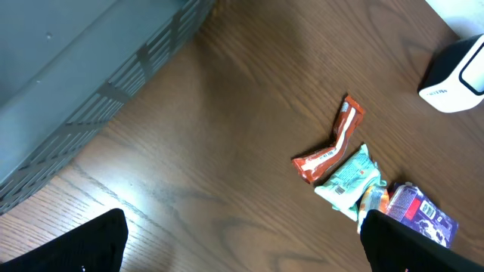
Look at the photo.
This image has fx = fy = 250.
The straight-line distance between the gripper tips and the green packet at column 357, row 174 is 0.370m.
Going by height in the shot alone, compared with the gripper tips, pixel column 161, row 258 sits lower.
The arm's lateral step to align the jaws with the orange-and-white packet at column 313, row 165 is 0.111m right.
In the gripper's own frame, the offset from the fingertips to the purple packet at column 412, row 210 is 0.282m right, 0.219m down and 0.242m forward.
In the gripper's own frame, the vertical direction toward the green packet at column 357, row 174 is down.
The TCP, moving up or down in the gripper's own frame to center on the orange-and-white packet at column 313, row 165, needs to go 0.142m down.
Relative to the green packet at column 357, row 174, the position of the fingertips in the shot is lower.
